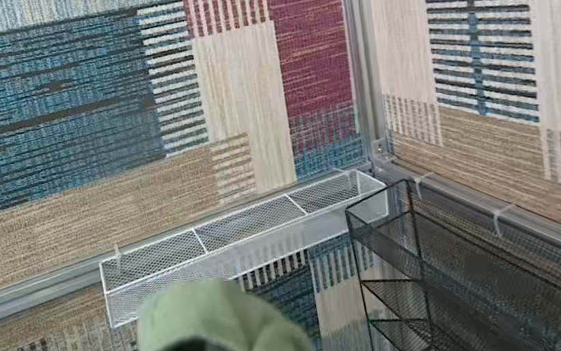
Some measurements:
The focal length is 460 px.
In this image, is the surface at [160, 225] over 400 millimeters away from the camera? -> yes
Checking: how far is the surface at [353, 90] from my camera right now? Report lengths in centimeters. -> roughly 81.3 centimeters
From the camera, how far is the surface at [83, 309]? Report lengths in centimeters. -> roughly 70.7 centimeters
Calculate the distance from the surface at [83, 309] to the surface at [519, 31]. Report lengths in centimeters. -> roughly 67.7 centimeters
